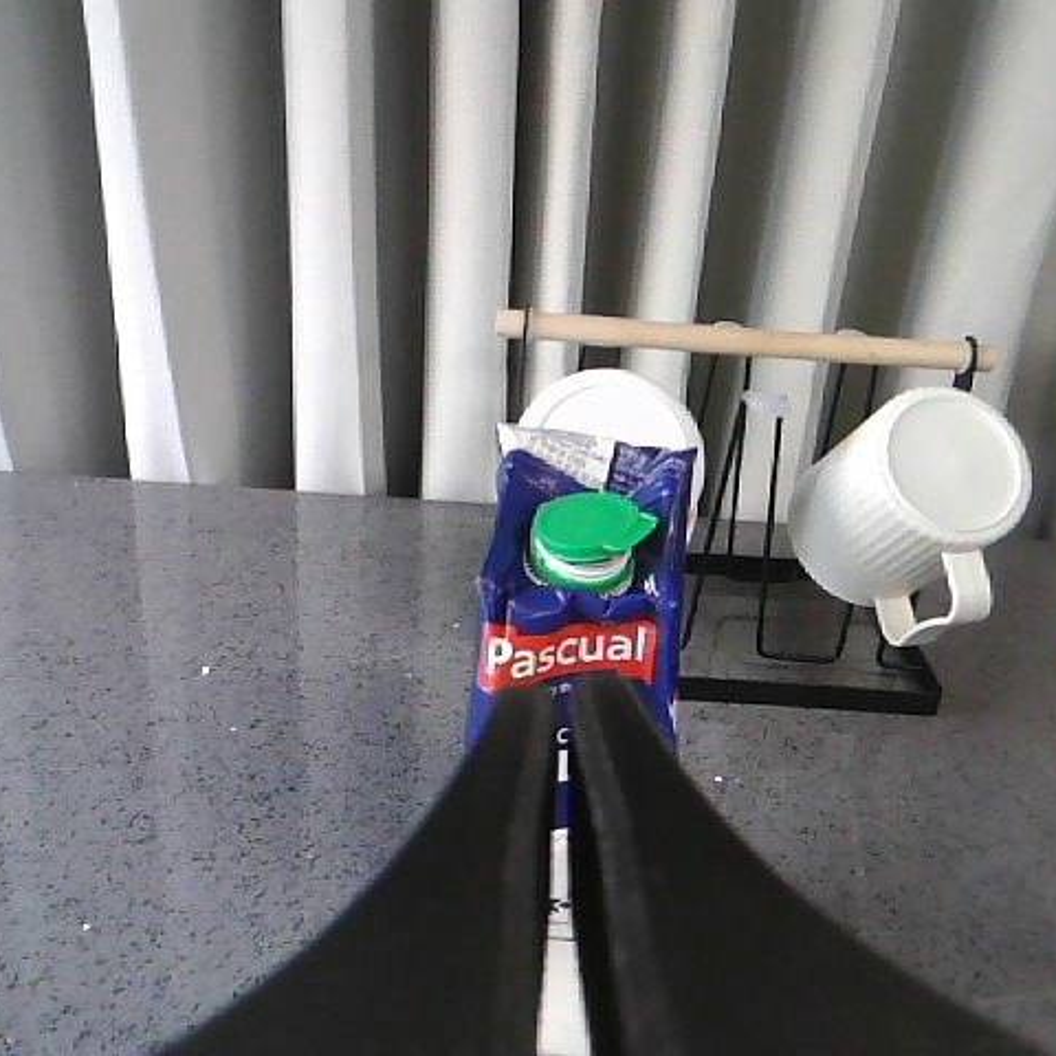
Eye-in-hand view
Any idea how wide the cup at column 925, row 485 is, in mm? 115
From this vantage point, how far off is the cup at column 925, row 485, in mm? 468
